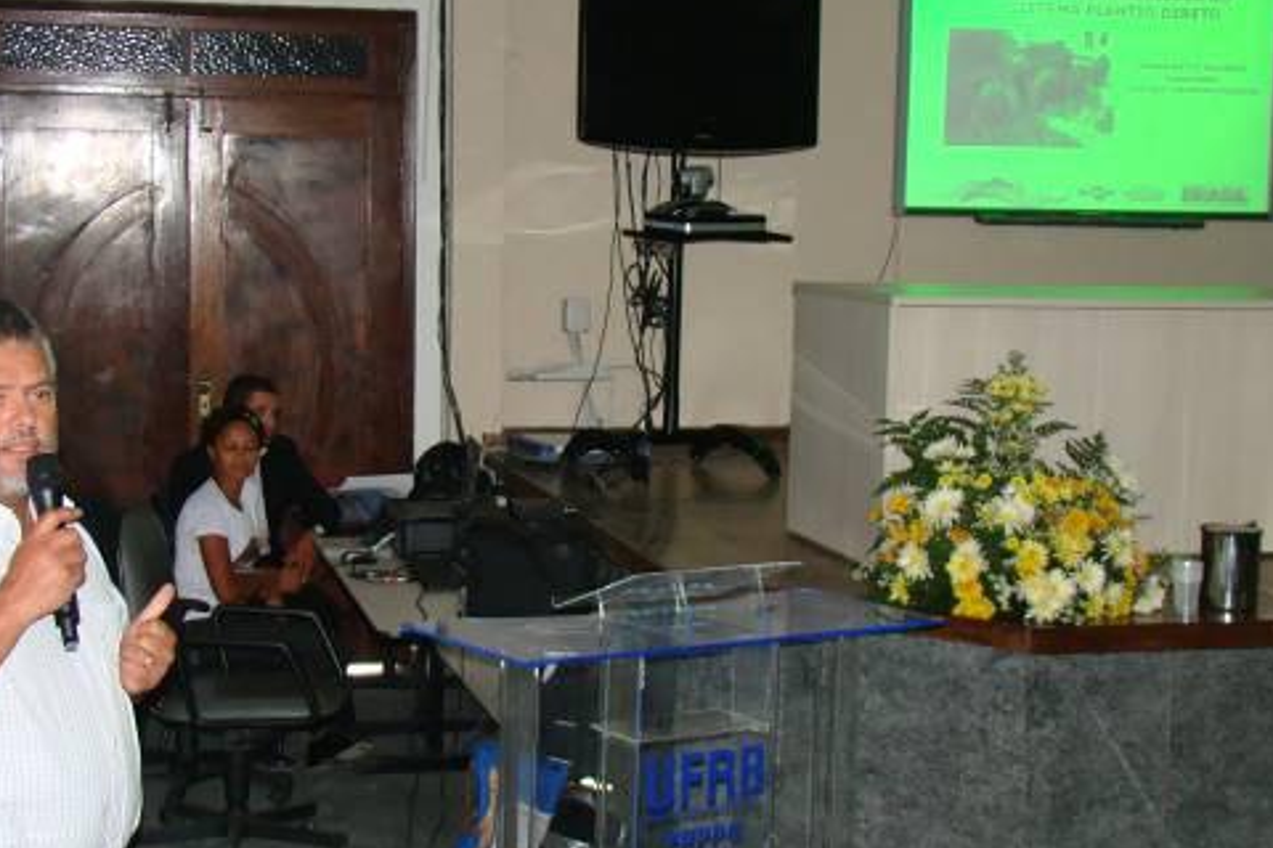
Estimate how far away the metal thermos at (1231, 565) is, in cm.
452.3
